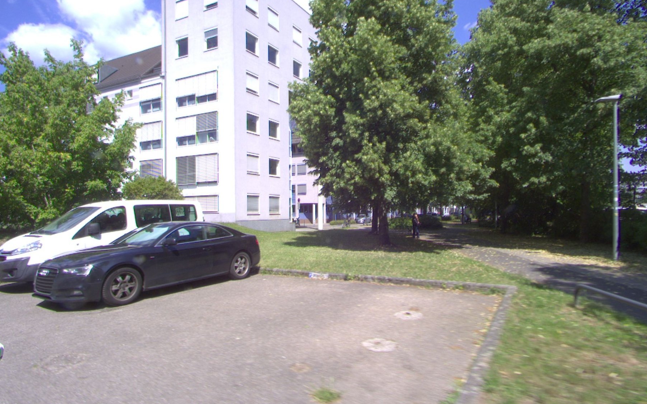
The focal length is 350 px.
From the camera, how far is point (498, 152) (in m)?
15.9

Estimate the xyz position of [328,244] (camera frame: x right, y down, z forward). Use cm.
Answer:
(25, 191, 1642)

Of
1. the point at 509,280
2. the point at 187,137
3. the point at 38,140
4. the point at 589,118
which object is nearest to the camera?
the point at 509,280

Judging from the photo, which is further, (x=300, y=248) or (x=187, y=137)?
(x=187, y=137)

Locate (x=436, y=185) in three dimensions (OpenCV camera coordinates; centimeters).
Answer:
(382, -53, 1206)

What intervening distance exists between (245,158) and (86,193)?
1366 cm

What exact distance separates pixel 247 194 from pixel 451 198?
18.1 metres

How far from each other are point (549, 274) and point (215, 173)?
23200 millimetres

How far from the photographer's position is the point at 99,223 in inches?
314

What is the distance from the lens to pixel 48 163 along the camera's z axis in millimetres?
13584

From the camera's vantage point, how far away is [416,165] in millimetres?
11566

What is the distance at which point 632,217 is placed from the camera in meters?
14.1

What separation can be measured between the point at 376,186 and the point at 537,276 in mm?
5694

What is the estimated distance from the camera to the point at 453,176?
448 inches

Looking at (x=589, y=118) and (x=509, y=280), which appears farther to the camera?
(x=589, y=118)

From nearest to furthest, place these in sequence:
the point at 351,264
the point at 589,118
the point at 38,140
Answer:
the point at 351,264, the point at 589,118, the point at 38,140

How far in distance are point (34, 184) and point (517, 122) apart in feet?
63.1

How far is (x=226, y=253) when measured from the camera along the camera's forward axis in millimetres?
7770

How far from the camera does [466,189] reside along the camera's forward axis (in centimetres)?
1234

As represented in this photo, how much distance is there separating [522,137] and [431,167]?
327 centimetres

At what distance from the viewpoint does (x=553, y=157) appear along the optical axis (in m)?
12.4

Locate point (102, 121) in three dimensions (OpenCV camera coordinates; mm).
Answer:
(-11074, -3878, 17535)

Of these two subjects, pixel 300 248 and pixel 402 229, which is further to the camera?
pixel 402 229
